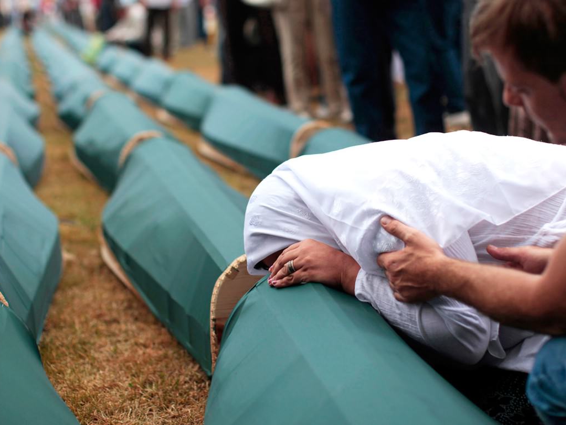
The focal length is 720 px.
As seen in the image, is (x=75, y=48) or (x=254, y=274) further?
(x=75, y=48)

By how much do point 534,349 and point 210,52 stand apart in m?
11.6

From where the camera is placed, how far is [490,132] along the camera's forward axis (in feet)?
9.35

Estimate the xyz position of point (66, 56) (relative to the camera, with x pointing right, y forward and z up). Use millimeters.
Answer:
(-2692, 8963, 1937)

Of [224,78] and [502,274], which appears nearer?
[502,274]

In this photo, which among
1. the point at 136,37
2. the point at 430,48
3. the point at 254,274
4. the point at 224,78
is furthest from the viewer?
the point at 136,37

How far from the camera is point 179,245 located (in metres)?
1.93

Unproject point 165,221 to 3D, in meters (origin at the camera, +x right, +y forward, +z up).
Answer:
(-0.34, 2.07, -0.03)

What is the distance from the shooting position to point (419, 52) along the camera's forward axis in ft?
10.5

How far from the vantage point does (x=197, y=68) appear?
9.60 meters

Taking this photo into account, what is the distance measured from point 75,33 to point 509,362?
588 inches

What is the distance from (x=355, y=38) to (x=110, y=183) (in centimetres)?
132

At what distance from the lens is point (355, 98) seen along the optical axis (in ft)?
11.2

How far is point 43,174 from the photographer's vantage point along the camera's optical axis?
4.00 meters

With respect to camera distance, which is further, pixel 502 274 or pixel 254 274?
pixel 254 274

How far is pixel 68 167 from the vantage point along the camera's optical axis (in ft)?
13.7

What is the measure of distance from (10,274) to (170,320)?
426mm

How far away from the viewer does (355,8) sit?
3213 millimetres

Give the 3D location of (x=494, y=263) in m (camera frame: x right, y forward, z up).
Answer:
(0.39, 1.32, -0.09)

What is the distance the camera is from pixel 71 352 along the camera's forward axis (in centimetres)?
192

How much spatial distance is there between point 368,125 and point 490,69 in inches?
33.3

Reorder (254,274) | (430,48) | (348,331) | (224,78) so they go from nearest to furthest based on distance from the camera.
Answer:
(348,331) → (254,274) → (430,48) → (224,78)

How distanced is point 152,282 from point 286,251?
0.72 m
